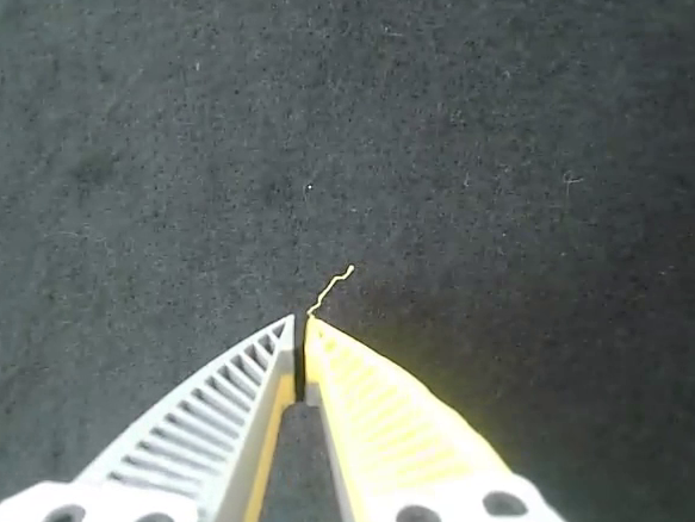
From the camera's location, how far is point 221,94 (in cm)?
16.3

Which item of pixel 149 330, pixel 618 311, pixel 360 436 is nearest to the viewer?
pixel 360 436

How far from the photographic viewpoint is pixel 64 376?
164 millimetres

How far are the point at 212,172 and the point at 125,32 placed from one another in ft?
0.19

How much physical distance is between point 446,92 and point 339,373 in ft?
0.28

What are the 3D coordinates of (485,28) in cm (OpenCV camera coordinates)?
(3.8, -6.4, 15.0)

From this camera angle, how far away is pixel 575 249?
140mm

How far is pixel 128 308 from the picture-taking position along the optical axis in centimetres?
16.2

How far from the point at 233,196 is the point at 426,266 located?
6.0 cm

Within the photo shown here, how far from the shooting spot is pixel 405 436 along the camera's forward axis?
0.09 meters

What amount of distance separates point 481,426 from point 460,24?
0.355 feet

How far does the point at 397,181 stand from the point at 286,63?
0.163 ft

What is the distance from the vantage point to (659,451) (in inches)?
5.19

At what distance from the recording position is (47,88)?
0.18 meters

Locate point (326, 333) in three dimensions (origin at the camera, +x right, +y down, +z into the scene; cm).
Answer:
(-0.5, 1.6, 12.4)

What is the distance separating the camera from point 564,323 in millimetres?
138

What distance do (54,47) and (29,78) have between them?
0.044 feet

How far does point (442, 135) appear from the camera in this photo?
0.15 m

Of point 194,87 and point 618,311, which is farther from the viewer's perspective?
point 194,87

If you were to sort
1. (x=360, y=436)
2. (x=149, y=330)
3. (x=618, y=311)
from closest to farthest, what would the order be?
(x=360, y=436)
(x=618, y=311)
(x=149, y=330)

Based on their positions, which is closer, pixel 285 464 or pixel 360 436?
pixel 360 436

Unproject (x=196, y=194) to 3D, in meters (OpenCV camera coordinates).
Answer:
(-0.046, -0.020, 0.161)

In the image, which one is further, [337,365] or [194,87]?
[194,87]
